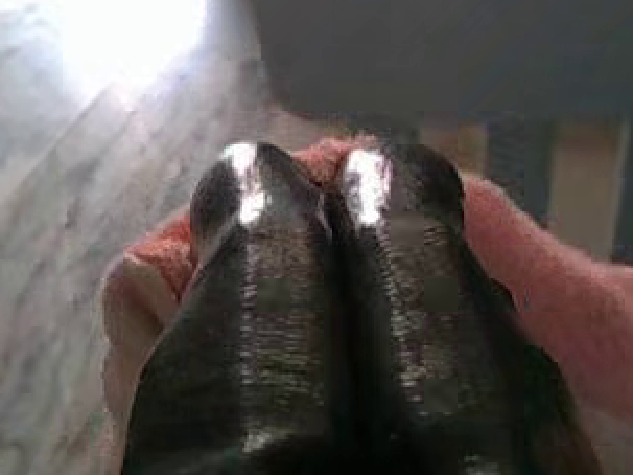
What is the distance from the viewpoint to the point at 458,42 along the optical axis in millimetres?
536

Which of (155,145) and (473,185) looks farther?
(155,145)

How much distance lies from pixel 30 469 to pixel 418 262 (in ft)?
3.262

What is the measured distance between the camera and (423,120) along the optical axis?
57.3 centimetres

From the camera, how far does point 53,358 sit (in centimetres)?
106.3

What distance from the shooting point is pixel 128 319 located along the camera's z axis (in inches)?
4.06

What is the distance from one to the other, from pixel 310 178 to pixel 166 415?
3.8 centimetres

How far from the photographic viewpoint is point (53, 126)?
1.359 metres

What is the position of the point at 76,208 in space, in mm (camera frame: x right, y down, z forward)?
(-355, -43, 1230)

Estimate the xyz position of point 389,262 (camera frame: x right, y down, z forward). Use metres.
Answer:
(0.006, 0.002, 0.072)

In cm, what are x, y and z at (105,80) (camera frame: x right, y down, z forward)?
(-36.7, -27.1, 142.9)

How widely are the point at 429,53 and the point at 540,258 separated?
45.3cm

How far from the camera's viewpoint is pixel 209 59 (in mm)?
1446

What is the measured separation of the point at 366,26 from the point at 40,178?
876 mm

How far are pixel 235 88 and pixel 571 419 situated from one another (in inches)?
53.34

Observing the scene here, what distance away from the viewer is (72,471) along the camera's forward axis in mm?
968

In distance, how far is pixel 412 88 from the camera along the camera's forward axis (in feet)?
1.836

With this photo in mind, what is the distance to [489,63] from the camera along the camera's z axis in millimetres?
542

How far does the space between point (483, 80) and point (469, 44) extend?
2.7 cm
